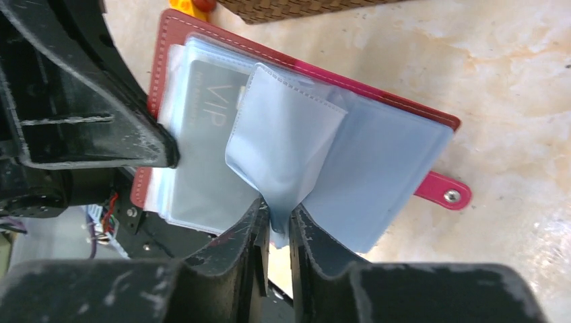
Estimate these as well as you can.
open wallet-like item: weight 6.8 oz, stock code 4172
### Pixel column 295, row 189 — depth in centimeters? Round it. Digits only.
12

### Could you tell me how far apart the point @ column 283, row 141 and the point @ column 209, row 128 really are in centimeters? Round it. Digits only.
4

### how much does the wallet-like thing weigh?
it weighs 6.8 oz.

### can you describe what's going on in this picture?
a black gripper is pinching a pale blue flap on an open wallet-like item with a reddish-brown edge and a snap strap. it's lying on a speckled stone-like surface, and one of the pale panels has the letters vip on it. part of a brown textured object shows at the top, and there are some cables off to the left.

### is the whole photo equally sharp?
no, the dark gripper parts at the bottom edge look blurry while the middle is fairly clear.

